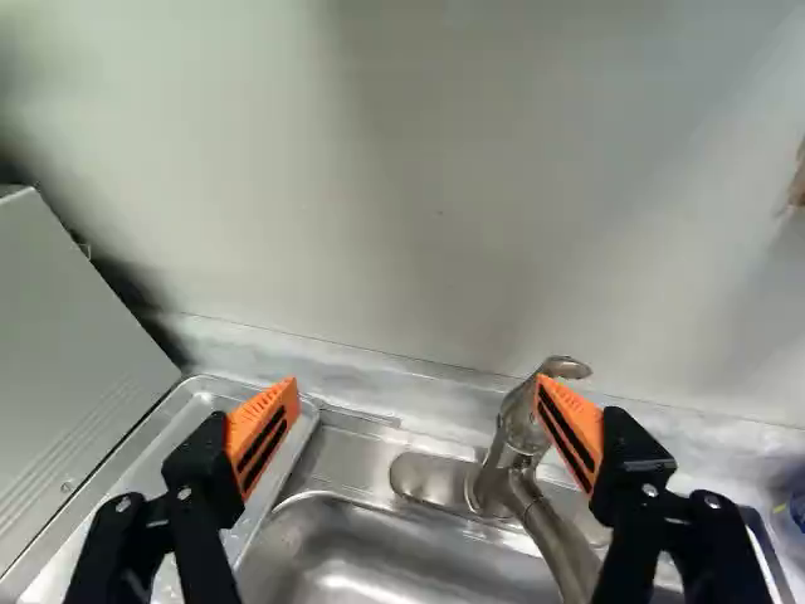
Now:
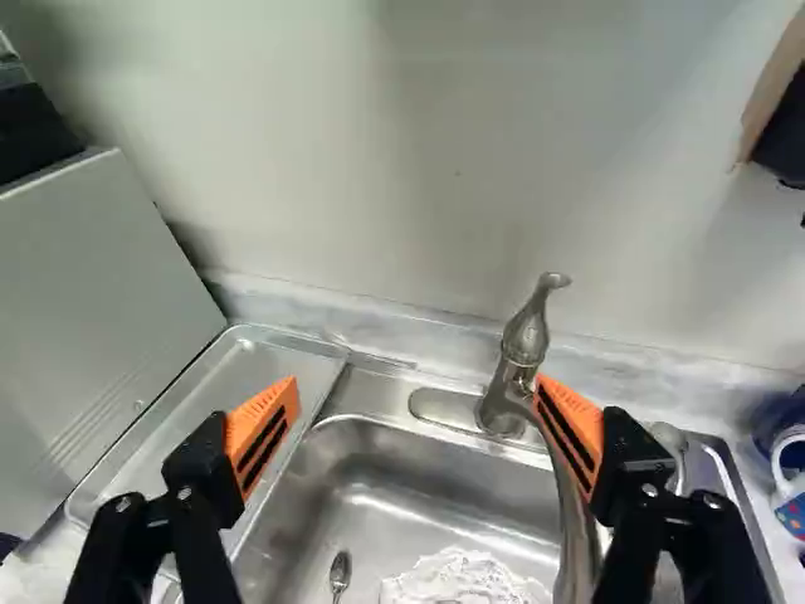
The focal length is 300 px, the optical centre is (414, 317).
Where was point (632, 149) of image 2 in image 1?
[656, 186]
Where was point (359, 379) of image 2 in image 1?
[332, 441]
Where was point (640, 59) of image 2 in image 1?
[670, 75]
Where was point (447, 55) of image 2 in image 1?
[420, 71]
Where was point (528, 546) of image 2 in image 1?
out of view
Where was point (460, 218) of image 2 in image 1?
[445, 263]
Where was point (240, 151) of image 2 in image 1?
[182, 185]
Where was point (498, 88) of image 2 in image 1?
[486, 112]
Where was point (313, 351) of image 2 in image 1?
hidden
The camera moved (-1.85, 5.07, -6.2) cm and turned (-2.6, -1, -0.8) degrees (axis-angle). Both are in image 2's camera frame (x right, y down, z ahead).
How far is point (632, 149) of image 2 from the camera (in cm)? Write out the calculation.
Same point in image 1: (656, 186)
Lens distortion: small
Corrected for the turn = (656, 186) rotated by (2.6, 1, 0.8) degrees = (672, 171)
Parallax in x = 672 - 632 = 40 px
Pixels from centre = 672 - 414 = 258 px
Depth = (focal length * move right - pixels from centre * move ahead) / parallax = (300 * (-1.85) - 258 * (-6.2)) / 40 = (-555 - (-1599.6)) / 40 = 1044.6 / 40 = 26.1 cm
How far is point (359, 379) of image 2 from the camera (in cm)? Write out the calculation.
Same point in image 1: (332, 441)
Lens distortion: small
Corrected for the turn = (332, 441) rotated by (2.6, 1, 0.8) degrees = (337, 424)
Parallax in y = 424 - 379 = 45 px
Pixels from centre = 424 - 317 = 107 px
Depth = (focal length * move down - pixels from centre * move ahead) / parallax = (300 * 5.07 - 107 * (-6.2)) / 45 = (1521 - (-663.4)) / 45 = 2184.4 / 45 = 48.5 cm
